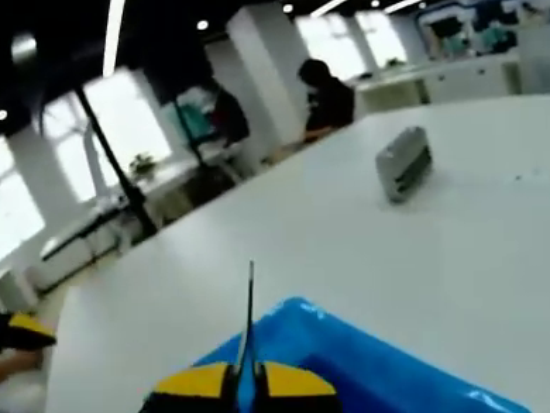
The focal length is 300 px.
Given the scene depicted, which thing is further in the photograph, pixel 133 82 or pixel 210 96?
pixel 133 82

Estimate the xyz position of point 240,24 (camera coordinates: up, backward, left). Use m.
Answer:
(2.379, -3.362, 0.388)

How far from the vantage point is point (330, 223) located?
1.284ft

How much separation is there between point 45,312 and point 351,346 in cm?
374.8

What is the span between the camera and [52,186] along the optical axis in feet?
10.161

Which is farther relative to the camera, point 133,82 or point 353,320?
point 133,82

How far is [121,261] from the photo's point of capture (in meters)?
0.609

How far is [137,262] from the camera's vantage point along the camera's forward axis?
550 millimetres

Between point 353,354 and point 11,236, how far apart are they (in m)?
4.423

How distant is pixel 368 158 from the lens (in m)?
0.582

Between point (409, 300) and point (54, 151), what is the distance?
4.189 metres

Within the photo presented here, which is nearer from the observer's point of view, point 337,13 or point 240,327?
point 240,327

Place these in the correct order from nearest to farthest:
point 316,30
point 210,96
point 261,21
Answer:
point 210,96 < point 261,21 < point 316,30

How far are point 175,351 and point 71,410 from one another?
0.140 meters

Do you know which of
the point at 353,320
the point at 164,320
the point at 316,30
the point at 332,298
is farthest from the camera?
the point at 316,30

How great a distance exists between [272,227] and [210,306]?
0.577 ft

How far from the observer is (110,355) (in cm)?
27.9

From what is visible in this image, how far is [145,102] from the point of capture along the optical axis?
11.981 feet

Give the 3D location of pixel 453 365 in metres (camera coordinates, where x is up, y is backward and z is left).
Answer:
(-0.095, -0.141, -0.114)

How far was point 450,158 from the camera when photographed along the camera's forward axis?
1.376 ft

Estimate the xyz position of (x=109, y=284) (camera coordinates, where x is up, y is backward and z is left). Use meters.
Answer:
(-0.151, -0.504, 0.321)

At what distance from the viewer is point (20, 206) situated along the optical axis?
9.409 ft

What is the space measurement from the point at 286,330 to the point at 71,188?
4042mm
